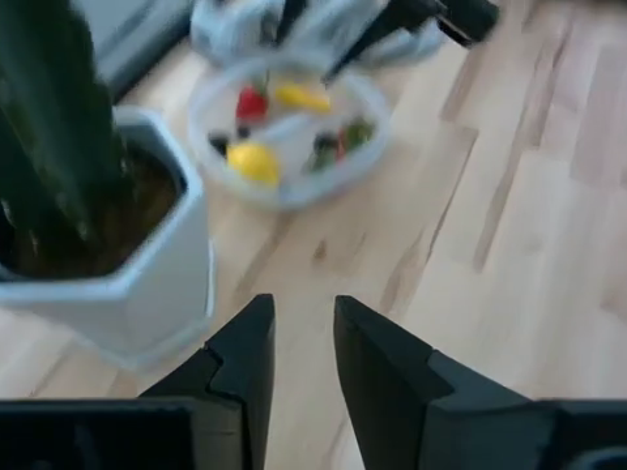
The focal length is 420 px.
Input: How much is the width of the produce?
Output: 5.2 centimeters
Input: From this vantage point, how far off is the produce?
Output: 39.0 centimeters
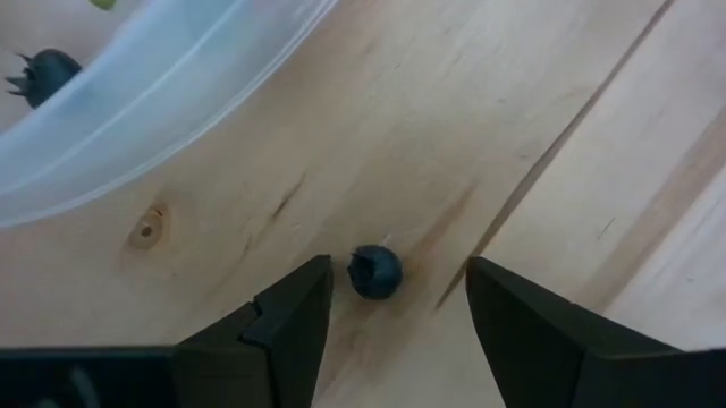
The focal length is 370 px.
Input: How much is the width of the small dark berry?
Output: 1.6 centimeters
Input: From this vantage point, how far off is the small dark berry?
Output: 10.7 centimeters
